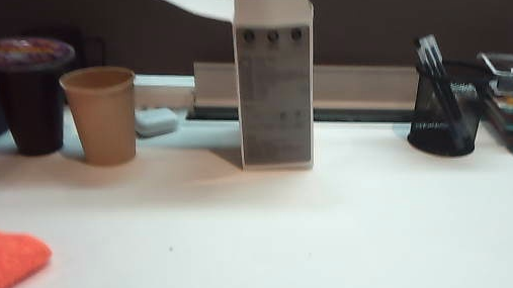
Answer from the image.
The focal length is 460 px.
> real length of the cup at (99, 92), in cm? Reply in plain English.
About 11.2 centimeters.
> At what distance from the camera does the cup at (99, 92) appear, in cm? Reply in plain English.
Around 46.4 centimeters.
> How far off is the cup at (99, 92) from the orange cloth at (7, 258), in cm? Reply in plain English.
It's about 18.4 centimeters.
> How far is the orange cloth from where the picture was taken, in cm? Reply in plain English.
34.2 centimeters from the camera.
